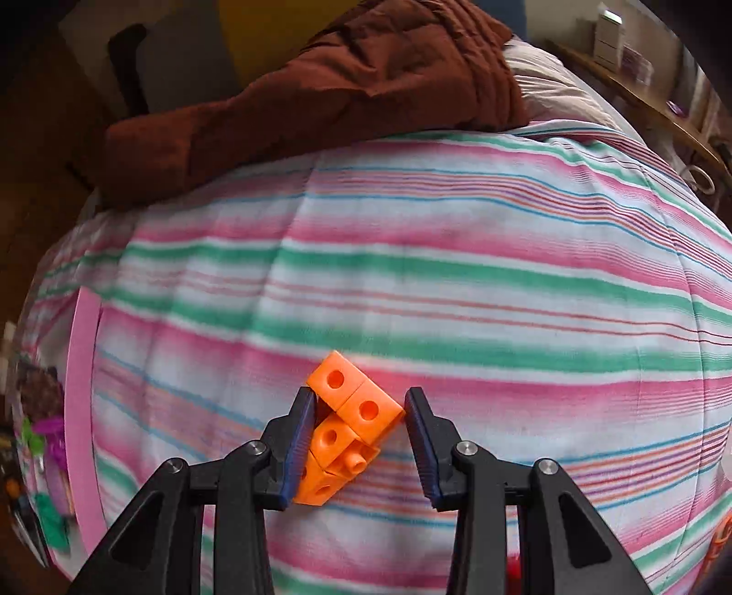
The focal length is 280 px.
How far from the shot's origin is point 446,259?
0.146 m

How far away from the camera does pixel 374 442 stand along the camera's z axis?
10.0 cm

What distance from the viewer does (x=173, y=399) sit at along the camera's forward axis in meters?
0.139

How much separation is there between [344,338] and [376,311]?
0.021 meters

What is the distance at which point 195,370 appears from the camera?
145mm

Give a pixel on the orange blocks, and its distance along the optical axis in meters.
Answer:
[348, 426], 0.102 meters

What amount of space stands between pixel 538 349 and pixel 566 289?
0.042 meters

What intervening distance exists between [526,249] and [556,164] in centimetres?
10.7

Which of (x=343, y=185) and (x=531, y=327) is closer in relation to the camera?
(x=531, y=327)

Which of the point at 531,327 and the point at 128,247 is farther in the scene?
the point at 128,247

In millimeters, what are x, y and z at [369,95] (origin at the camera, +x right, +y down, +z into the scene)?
(8, -168, 162)

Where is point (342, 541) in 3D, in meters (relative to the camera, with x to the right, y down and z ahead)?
(-0.008, 0.103, 0.100)

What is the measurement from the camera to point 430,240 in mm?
152

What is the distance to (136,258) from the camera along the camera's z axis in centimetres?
19.1

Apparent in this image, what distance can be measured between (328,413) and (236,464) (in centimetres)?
5.1

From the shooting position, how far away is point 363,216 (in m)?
0.167

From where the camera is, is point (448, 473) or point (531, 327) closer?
point (448, 473)

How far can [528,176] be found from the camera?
158 millimetres
